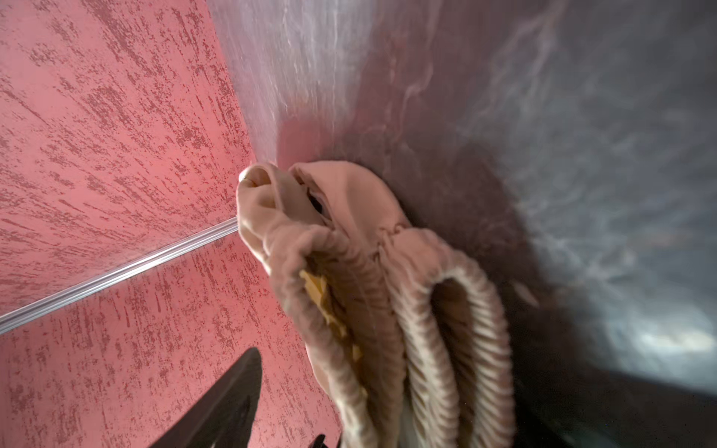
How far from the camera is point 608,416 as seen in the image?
53mm

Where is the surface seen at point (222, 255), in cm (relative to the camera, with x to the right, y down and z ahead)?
(-47.1, 12.5, 90.3)

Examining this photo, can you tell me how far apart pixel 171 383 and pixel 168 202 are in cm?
51.0

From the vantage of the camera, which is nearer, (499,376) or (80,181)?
(499,376)

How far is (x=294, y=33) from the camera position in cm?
12.1

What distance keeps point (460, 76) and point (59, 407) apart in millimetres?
1172

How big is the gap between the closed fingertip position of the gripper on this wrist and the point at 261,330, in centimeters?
86.0

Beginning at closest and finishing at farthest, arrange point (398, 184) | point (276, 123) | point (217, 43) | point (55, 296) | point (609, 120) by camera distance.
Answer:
1. point (609, 120)
2. point (398, 184)
3. point (276, 123)
4. point (217, 43)
5. point (55, 296)

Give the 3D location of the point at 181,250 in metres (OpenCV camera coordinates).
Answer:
(-0.597, 0.106, 0.871)

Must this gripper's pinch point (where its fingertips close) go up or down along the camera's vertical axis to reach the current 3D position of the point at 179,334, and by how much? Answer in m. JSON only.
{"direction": "down", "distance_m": 0.295}

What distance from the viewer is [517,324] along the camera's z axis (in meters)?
0.07

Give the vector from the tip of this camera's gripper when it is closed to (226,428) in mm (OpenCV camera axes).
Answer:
(-35, 6, -23)

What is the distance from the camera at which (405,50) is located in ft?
0.21

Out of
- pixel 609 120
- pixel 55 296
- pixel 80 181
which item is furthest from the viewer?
pixel 55 296

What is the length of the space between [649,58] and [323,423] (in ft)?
3.21

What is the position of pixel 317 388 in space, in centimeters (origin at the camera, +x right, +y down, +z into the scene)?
(-11.7, 51.3, 80.8)

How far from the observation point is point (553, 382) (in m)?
0.06

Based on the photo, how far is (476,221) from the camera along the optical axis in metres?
0.06

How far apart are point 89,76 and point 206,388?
786mm

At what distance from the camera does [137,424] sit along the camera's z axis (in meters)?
0.71

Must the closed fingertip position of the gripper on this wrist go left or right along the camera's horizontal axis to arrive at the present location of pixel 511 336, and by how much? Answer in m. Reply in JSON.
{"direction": "right", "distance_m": 0.044}

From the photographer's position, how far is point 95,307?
30.93 inches

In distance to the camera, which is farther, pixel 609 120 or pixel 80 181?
pixel 80 181

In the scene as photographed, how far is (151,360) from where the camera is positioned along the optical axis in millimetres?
762

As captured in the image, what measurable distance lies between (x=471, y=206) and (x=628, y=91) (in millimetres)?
34

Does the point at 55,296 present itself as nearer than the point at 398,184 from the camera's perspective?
No

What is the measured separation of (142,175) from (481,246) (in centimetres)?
70.7
